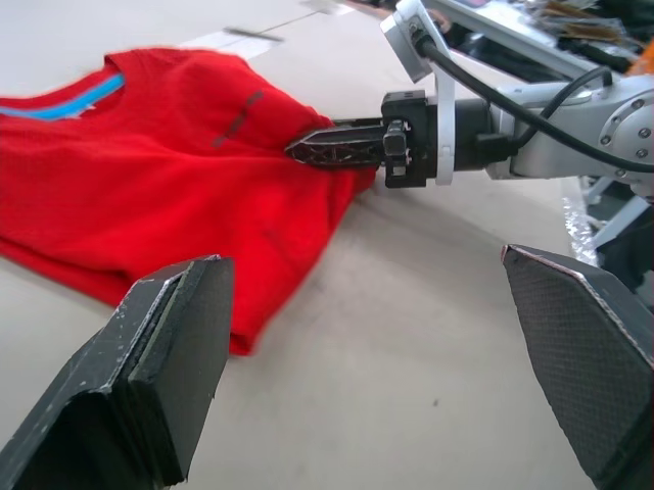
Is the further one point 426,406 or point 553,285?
point 426,406

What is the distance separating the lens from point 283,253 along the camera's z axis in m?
0.205

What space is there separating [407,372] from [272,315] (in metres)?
0.065

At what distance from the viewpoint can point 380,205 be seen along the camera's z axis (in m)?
0.265

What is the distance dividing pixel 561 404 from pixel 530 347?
0.048ft

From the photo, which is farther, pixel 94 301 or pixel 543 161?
pixel 543 161

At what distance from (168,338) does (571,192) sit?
0.388m

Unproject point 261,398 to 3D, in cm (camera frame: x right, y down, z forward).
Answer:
(-2.5, 6.0, 15.3)

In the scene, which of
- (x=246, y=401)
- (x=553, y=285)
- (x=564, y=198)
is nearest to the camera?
(x=553, y=285)

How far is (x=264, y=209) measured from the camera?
224 mm

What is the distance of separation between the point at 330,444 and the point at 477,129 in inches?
7.73

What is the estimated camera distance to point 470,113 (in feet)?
0.803

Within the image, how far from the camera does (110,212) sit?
0.635 ft

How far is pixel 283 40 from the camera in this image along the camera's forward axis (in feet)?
1.480

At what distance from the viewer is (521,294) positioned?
0.091 metres

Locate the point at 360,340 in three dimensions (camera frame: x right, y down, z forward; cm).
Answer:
(1.5, 4.6, 18.5)

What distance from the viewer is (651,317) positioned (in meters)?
0.063

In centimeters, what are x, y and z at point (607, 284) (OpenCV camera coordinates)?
(4.9, 0.7, 6.9)

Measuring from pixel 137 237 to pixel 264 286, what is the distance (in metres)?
0.063

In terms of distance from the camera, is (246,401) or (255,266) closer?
(246,401)

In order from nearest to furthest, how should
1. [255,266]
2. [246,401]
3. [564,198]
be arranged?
1. [246,401]
2. [255,266]
3. [564,198]

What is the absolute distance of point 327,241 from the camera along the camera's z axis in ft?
0.741

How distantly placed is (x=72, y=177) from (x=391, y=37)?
0.189m
